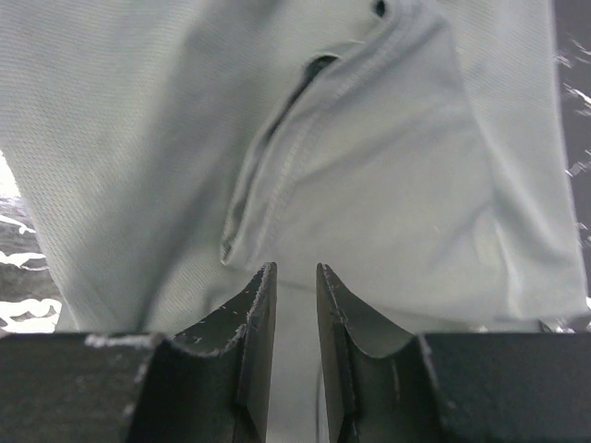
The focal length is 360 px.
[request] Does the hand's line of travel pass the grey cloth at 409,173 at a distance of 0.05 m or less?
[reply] No.
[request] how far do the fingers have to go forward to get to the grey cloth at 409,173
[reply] 6.5 cm.
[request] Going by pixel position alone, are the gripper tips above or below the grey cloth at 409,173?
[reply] Below.
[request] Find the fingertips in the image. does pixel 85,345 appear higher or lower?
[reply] Lower.
